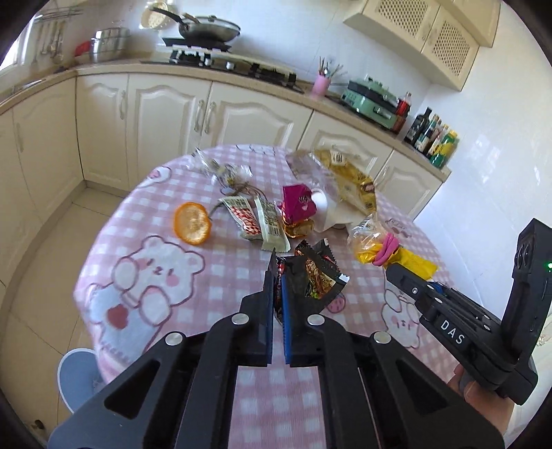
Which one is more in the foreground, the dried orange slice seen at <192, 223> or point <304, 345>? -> Point <304, 345>.
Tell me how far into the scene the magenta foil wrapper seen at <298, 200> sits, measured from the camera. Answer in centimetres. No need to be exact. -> 22 centimetres.
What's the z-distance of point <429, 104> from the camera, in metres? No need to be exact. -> 1.01 metres.
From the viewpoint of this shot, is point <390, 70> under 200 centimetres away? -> Yes.
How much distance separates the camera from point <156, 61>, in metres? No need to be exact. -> 0.67 metres.
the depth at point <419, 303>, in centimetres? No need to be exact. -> 12 centimetres.
